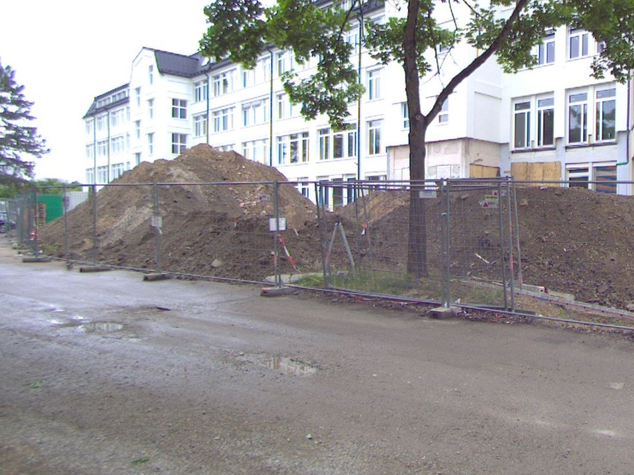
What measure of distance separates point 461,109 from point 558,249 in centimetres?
2263

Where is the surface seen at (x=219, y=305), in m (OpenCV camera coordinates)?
(-1.45, 1.00, 9.25)

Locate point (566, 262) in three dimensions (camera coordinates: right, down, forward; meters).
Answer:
(5.18, 0.52, 11.28)

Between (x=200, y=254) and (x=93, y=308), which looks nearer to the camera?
(x=93, y=308)

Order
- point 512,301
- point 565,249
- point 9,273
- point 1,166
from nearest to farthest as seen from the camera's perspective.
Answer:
point 512,301, point 565,249, point 9,273, point 1,166

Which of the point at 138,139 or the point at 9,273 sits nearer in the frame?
the point at 9,273

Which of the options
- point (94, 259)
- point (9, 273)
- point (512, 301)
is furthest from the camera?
point (94, 259)

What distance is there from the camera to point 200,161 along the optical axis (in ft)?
78.7

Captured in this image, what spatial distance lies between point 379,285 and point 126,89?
237 ft

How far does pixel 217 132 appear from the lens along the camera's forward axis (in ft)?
214

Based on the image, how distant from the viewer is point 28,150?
209ft

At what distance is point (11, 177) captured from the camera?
61.4 m

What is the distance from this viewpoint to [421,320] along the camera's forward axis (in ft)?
26.0

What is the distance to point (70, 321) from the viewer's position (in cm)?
800

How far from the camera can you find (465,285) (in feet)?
31.0

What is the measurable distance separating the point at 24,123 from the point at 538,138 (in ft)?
168

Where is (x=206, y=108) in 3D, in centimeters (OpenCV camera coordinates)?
(-1209, -1398, 6700)

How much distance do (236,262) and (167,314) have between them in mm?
5174

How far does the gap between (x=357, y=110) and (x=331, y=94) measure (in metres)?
32.3

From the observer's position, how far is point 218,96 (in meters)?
64.4

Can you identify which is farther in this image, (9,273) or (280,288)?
(9,273)

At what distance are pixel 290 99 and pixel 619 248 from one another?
846cm

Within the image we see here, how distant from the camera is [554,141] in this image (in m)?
31.7
